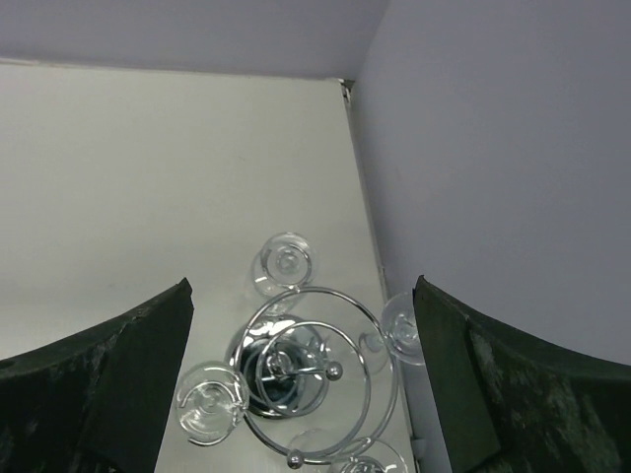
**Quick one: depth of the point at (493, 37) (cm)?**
About 42.9 centimeters.

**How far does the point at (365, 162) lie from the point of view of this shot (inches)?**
About 28.7 inches from the camera.

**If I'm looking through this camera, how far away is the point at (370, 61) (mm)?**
717 millimeters, roughly.

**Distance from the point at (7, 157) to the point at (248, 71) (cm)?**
Just about 41.3 centimeters.

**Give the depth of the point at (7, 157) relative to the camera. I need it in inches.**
Its depth is about 22.4 inches.

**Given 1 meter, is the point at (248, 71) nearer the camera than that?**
yes

